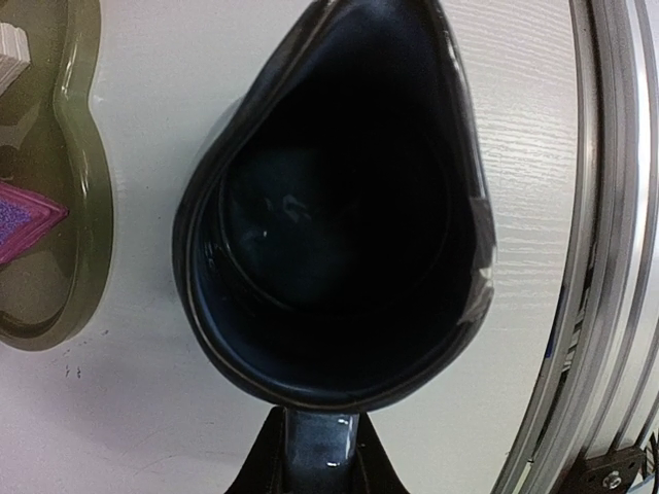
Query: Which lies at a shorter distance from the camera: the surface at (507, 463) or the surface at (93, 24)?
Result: Between the surface at (507, 463) and the surface at (93, 24), the lens is nearest to the surface at (93, 24).
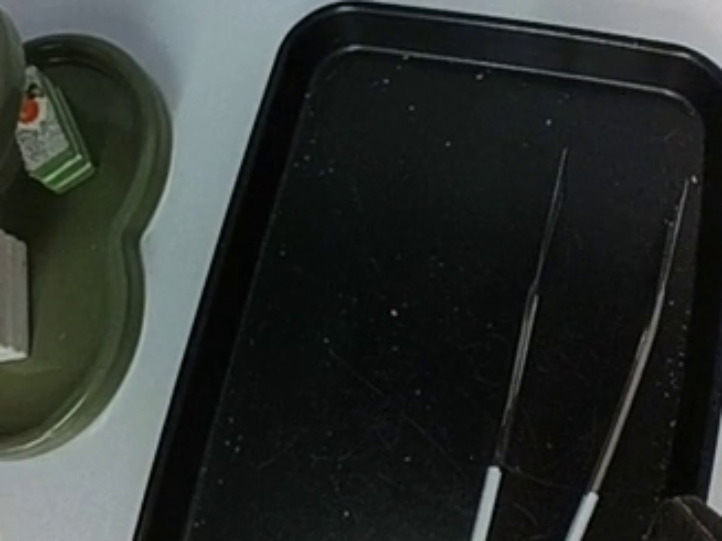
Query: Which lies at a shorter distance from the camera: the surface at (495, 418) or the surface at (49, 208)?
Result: Between the surface at (495, 418) and the surface at (49, 208), the lens is nearest to the surface at (495, 418).
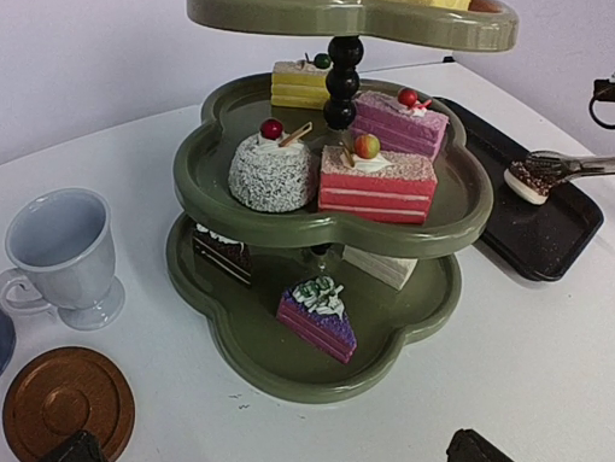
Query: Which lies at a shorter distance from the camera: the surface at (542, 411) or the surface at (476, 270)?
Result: Between the surface at (542, 411) and the surface at (476, 270), the lens is nearest to the surface at (542, 411).
